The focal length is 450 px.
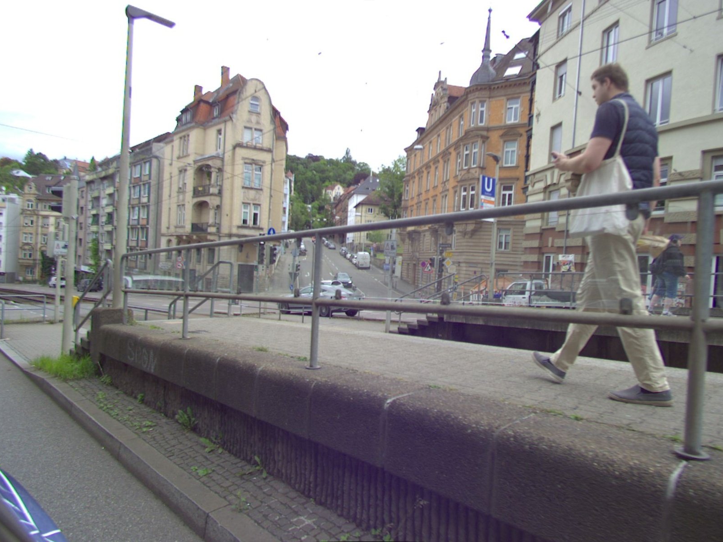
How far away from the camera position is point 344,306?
61.6 ft

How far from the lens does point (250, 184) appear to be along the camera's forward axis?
42.8 m

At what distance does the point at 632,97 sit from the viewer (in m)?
2.10

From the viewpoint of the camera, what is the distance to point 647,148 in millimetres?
2095

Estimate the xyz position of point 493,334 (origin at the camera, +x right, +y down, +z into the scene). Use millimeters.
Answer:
(3348, 1558, 11381)

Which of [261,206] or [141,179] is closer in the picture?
[261,206]

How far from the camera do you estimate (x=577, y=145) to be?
241 cm

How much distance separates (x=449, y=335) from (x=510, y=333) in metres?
1.67

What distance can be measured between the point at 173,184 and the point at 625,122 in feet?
175

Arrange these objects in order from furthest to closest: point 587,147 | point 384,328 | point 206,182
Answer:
point 206,182 > point 384,328 > point 587,147

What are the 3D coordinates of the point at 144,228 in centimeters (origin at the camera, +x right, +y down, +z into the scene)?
(-2759, -524, 5801)

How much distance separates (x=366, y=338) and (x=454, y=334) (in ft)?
7.93

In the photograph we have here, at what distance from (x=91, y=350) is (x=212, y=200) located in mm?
35815

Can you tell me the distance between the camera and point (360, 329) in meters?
15.0

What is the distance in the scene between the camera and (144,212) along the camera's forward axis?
59.7 meters

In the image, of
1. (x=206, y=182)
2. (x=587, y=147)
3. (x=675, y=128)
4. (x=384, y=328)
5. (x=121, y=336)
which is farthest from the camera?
(x=206, y=182)

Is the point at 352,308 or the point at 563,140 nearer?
the point at 563,140

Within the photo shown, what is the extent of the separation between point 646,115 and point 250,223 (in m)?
42.5

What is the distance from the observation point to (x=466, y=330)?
11.9 m

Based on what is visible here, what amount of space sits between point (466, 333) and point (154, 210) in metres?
54.3

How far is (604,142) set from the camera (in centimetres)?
233

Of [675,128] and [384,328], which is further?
[384,328]

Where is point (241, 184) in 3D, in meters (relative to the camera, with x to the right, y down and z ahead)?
(-11.16, -7.83, 42.28)
